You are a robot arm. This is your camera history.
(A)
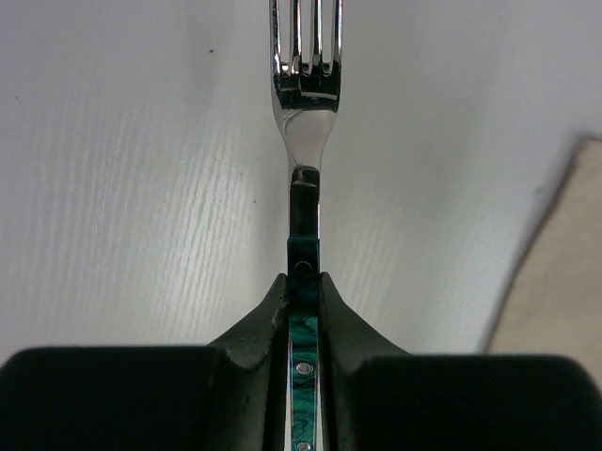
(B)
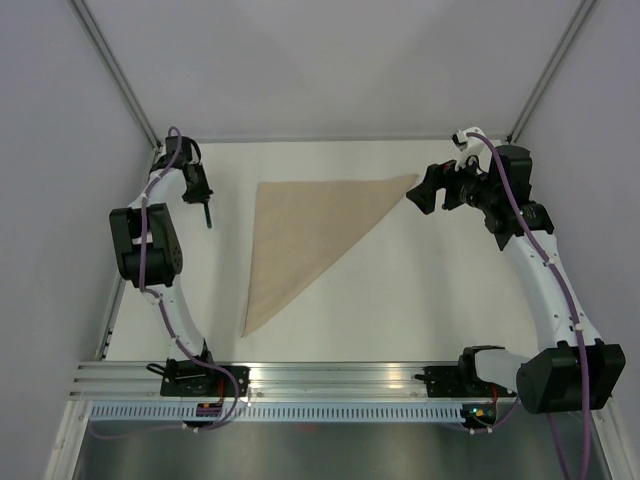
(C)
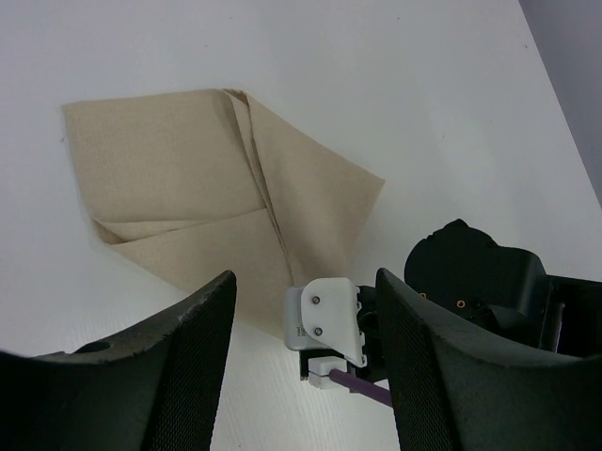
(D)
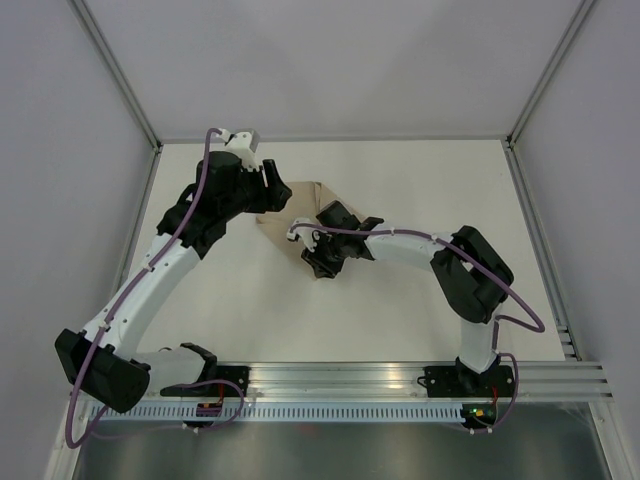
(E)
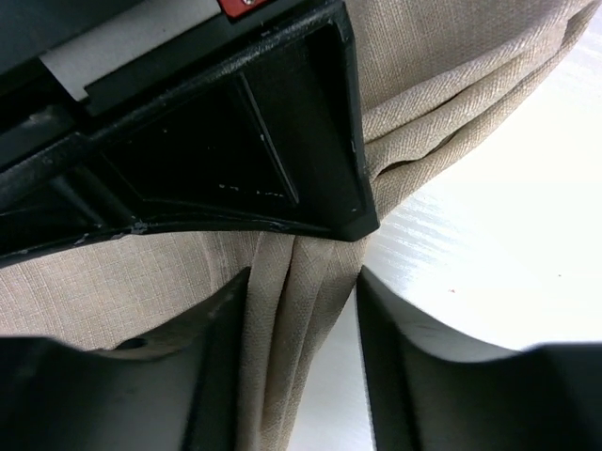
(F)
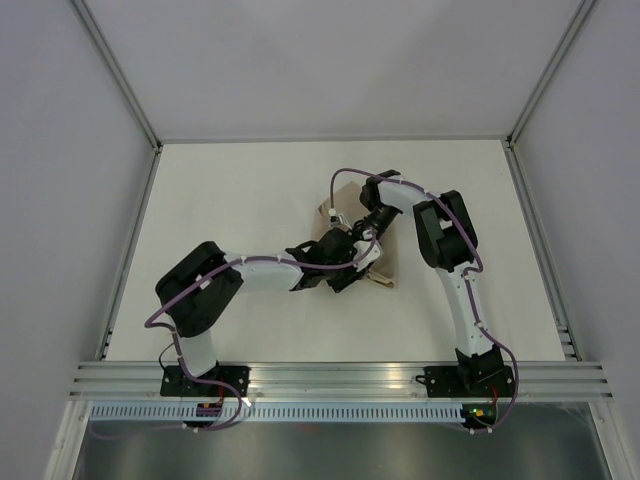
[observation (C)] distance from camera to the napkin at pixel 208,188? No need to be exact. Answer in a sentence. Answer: Its depth is about 42 cm.
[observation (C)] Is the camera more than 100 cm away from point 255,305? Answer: No.
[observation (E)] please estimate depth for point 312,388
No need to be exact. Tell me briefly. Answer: Maybe 16 cm.
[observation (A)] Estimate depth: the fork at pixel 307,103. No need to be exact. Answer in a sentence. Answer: I'd estimate 13 cm.
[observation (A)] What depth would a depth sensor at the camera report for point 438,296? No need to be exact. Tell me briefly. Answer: Depth: 22 cm.
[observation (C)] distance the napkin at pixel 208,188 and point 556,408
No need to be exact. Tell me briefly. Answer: approx 40 cm
